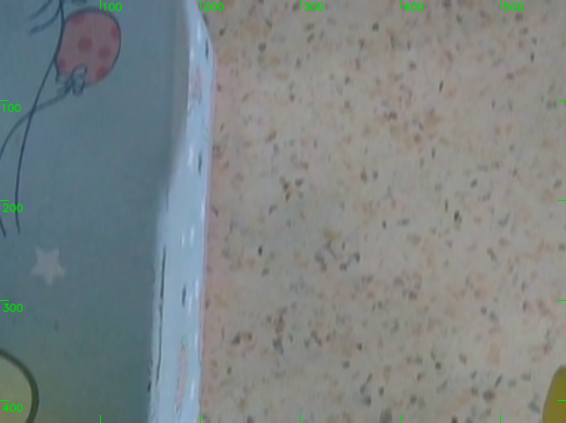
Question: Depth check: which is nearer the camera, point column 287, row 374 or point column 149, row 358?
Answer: Point column 149, row 358 is nearer the lens.

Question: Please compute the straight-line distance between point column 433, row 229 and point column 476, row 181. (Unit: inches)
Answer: About 0.7 inches.

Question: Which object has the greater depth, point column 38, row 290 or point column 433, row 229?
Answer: That would be point column 433, row 229.

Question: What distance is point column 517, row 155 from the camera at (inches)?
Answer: 6.6 inches, roughly.

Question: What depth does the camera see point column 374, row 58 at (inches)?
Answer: It's roughly 6.6 inches from the lens.

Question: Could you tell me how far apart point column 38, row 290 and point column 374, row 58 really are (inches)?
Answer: roughly 4.6 inches

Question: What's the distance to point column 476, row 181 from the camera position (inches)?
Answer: I'd estimate 6.6 inches.

